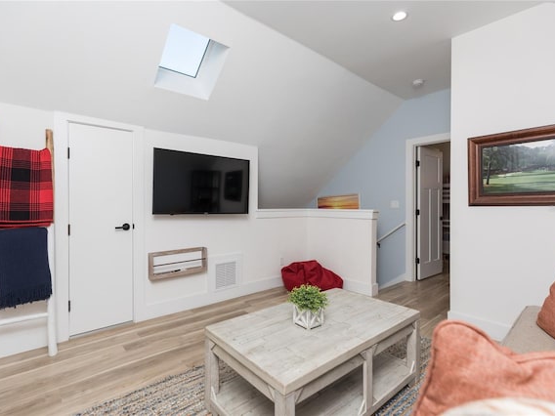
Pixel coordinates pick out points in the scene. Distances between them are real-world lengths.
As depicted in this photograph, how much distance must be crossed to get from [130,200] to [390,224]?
12.1 feet

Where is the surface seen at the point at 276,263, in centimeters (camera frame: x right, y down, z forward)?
(-2, 76, 404)

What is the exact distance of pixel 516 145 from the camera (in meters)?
2.43

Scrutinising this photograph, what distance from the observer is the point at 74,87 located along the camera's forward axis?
2336 millimetres

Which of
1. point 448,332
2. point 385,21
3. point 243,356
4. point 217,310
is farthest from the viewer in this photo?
point 217,310

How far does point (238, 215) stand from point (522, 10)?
3.25 m

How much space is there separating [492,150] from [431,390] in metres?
2.68

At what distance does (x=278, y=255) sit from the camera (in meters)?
4.06

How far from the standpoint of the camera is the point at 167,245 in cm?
306

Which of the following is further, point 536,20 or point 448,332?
point 536,20

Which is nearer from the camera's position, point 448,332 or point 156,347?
point 448,332

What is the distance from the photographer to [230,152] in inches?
140

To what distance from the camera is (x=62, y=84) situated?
7.47 ft

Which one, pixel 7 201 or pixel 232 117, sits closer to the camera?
pixel 7 201

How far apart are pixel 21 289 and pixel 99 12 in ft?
6.86

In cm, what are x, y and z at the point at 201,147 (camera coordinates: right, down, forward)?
(-87, -69, 331)

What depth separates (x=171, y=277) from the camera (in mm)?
3051

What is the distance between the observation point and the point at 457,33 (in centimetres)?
272

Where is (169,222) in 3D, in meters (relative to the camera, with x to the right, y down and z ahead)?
(-1.15, 0.15, 3.08)

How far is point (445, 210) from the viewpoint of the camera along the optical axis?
19.6 feet

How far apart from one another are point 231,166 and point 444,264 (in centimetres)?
473

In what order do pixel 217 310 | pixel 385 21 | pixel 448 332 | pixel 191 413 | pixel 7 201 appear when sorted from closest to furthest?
pixel 448 332
pixel 191 413
pixel 7 201
pixel 385 21
pixel 217 310

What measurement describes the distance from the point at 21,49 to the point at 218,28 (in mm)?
1431
